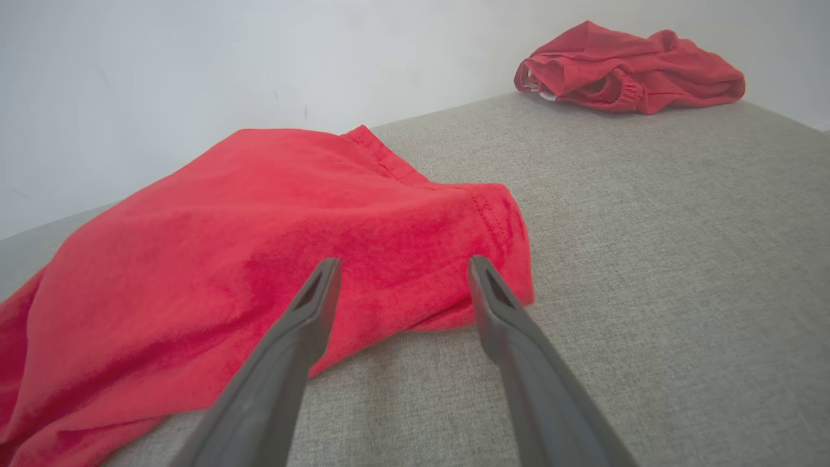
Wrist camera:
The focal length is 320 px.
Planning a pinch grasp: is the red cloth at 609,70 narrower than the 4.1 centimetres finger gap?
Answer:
no
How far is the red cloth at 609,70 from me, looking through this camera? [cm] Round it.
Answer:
Somewhere near 25 centimetres.
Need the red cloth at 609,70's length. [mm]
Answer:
close to 186 millimetres
